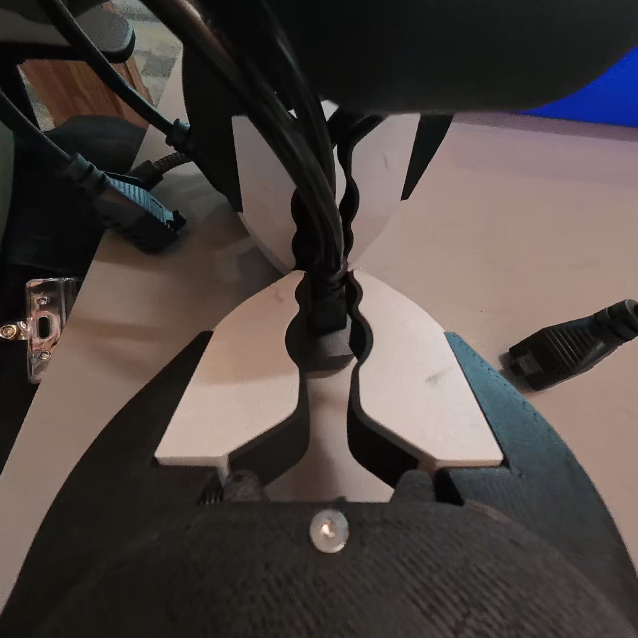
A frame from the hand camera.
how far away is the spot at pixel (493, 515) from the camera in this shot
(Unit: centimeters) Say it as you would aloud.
Six centimetres
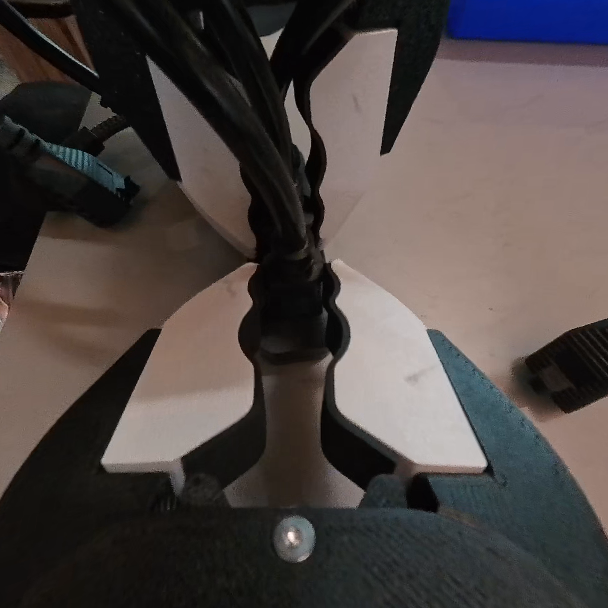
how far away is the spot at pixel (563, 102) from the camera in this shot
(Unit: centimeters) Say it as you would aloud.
Twenty-six centimetres
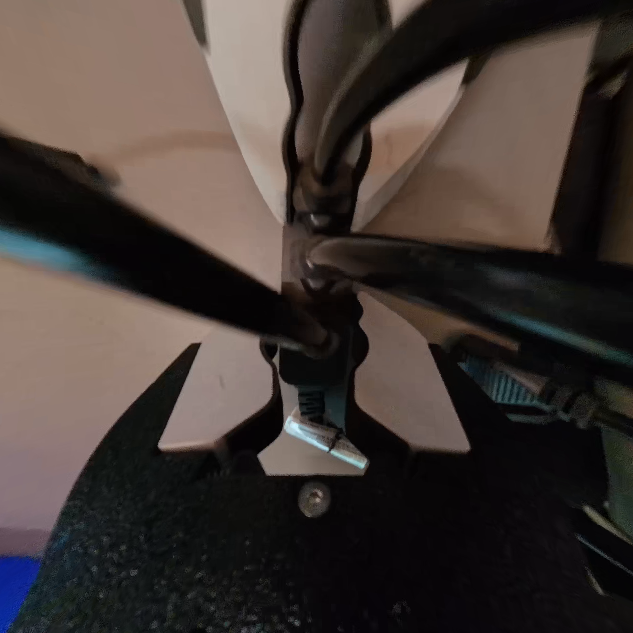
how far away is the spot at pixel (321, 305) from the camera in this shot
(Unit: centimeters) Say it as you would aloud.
Eleven centimetres
